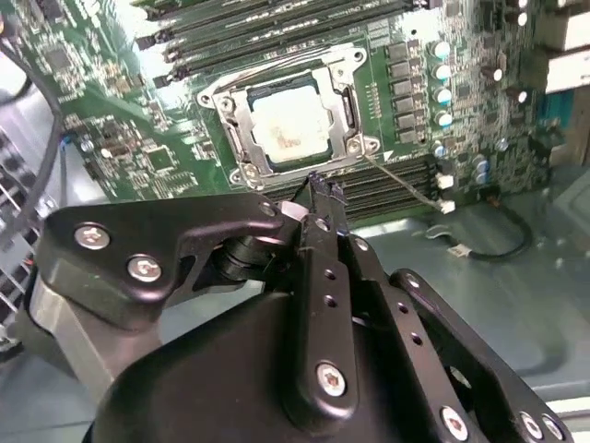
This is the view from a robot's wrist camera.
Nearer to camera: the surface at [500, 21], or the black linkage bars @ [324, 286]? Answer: black linkage bars @ [324, 286]
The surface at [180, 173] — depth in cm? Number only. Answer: 25.1
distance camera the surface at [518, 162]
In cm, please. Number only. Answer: 24.4
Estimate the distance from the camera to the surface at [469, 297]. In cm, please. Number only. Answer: 20.5
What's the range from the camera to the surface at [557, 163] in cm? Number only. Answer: 21.7
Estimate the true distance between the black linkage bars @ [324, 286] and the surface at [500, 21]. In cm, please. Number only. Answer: 19.4
